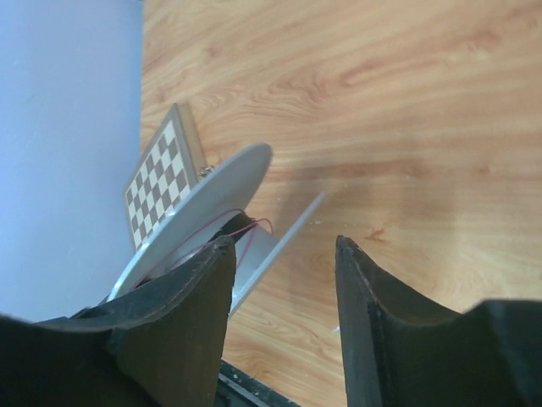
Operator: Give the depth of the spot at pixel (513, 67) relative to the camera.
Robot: Roughly 24.9 cm
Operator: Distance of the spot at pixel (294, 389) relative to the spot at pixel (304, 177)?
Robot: Roughly 24.6 cm
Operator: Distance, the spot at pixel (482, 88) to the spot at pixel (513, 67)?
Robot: Roughly 2.4 cm
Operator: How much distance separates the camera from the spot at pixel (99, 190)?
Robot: Roughly 78.1 cm
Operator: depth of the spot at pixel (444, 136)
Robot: Roughly 28.8 cm
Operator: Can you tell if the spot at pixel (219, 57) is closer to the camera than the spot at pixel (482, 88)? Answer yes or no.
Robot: No
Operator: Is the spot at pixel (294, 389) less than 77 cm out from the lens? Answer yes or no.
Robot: Yes
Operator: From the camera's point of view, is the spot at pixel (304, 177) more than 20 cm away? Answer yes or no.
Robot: Yes
